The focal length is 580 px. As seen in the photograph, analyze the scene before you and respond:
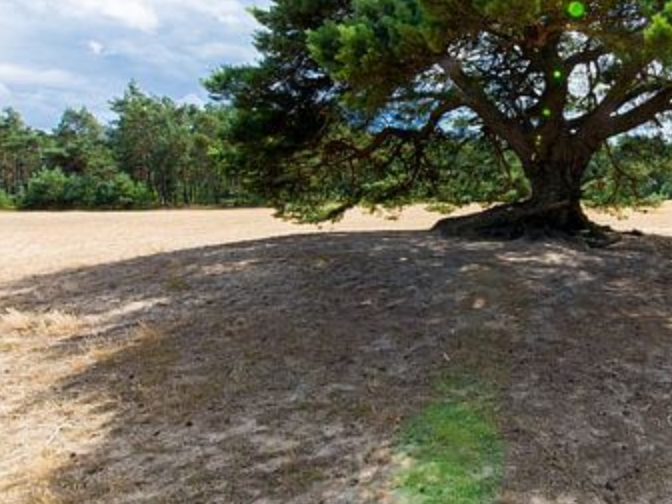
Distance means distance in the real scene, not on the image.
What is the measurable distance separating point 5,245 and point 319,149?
443 inches

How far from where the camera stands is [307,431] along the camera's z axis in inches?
216

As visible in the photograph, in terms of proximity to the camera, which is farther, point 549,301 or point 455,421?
point 549,301

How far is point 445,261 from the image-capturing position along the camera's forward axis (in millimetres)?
10663

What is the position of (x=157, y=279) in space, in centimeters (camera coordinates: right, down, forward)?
(-271, 35, 1150)

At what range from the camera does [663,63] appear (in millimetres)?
6757

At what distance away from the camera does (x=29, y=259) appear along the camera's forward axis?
52.9 ft

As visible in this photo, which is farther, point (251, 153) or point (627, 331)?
point (251, 153)

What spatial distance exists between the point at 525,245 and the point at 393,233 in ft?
15.4

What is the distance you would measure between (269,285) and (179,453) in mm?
4852

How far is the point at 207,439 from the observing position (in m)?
5.57

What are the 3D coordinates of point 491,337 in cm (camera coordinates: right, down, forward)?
(190, 101, 696)

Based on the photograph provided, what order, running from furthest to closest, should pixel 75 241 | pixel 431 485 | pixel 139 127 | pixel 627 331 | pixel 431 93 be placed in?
pixel 139 127
pixel 75 241
pixel 431 93
pixel 627 331
pixel 431 485

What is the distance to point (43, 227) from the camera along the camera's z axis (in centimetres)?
3645

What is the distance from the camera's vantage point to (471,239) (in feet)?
44.1

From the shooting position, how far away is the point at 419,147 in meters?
14.1

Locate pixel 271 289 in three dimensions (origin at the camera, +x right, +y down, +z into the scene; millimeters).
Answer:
(-796, 499, 9870)

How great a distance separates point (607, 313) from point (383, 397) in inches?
142

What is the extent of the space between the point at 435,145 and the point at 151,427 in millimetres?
10563

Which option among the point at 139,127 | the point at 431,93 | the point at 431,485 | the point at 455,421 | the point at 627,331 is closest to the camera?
the point at 431,485

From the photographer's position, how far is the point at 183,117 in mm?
83264

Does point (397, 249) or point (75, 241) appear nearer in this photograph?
point (397, 249)

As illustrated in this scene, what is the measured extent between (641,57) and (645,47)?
0.37m
